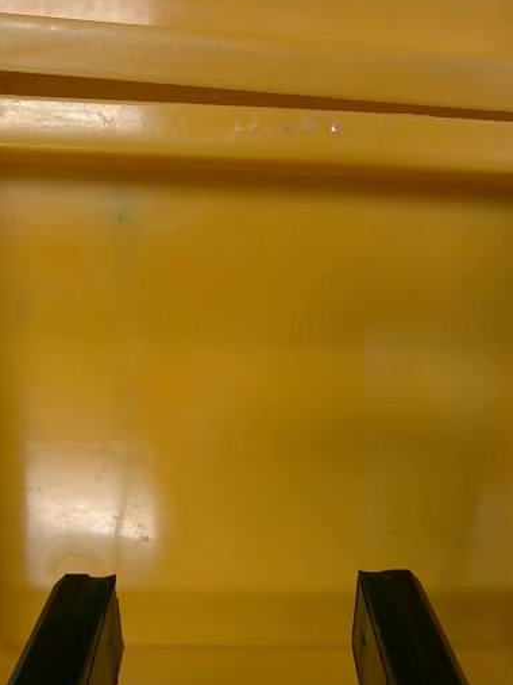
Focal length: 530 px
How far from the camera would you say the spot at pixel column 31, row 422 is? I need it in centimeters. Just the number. 25.7
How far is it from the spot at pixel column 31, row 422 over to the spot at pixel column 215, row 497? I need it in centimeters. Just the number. 10.0
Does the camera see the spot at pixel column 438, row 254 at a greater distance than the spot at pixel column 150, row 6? Yes.
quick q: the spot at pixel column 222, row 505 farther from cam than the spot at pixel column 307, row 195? Yes.
